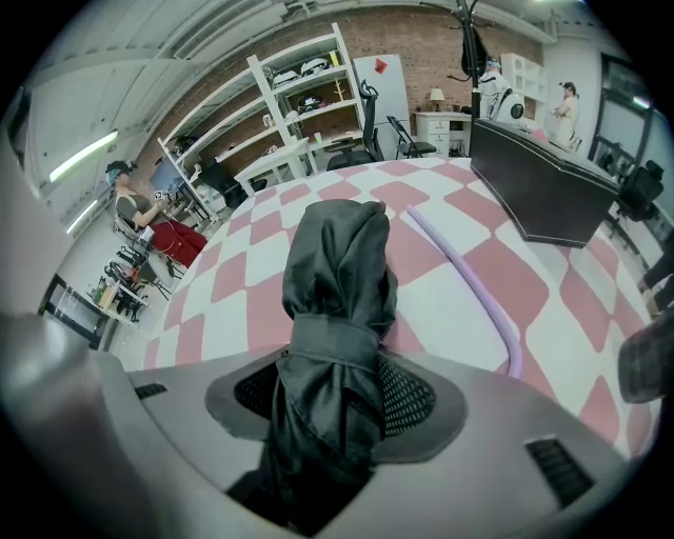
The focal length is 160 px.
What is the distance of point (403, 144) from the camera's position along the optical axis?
1.58 metres

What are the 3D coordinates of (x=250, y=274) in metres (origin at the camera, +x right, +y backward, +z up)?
(-0.116, -0.199, -0.009)

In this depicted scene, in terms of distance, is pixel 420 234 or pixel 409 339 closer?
pixel 409 339

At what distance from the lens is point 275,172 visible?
1810mm

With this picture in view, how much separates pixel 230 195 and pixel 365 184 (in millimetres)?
2220

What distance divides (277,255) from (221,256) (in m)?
0.14

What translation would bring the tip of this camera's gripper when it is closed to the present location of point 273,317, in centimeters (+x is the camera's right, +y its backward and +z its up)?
(-5.5, -3.9, 0.4)

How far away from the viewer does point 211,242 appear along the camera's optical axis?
323 millimetres

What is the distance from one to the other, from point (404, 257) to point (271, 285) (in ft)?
0.48

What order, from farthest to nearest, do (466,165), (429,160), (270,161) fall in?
(270,161), (429,160), (466,165)

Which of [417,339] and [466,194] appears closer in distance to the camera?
[417,339]

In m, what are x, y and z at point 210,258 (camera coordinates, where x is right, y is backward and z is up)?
(-0.253, -0.270, 0.018)

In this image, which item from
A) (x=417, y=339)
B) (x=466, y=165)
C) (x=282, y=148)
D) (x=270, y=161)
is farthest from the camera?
(x=282, y=148)

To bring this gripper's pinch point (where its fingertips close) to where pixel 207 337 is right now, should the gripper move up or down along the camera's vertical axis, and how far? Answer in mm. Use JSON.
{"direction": "down", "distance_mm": 29}

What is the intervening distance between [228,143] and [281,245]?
3341 millimetres

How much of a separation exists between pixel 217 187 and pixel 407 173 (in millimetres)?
2449

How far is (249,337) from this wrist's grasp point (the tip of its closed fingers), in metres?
0.09

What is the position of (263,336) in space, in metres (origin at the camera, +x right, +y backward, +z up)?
(-0.068, -0.134, -0.064)

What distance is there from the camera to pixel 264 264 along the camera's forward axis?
0.20 metres

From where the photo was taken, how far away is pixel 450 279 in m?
0.12

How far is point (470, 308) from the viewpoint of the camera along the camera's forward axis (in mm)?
101

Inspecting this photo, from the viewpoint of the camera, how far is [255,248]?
236 mm

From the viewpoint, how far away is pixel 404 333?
108mm

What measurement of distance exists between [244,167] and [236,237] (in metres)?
3.11

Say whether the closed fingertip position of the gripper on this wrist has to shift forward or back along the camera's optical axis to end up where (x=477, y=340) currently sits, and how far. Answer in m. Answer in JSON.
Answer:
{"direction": "back", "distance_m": 0.021}

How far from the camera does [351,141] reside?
1.59 meters
